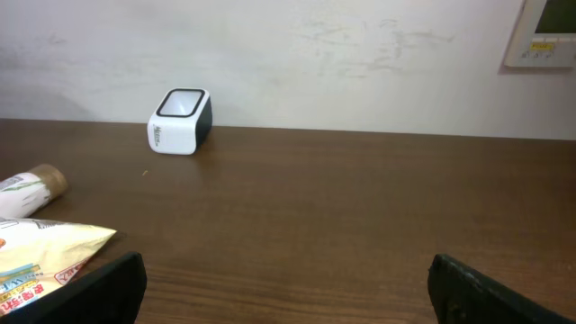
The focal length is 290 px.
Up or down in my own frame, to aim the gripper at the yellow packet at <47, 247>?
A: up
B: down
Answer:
B
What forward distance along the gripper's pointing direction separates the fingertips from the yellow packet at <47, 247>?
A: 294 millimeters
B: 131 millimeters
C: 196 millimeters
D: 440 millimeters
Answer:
B
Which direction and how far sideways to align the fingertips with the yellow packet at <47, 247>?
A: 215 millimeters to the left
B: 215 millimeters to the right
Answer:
A
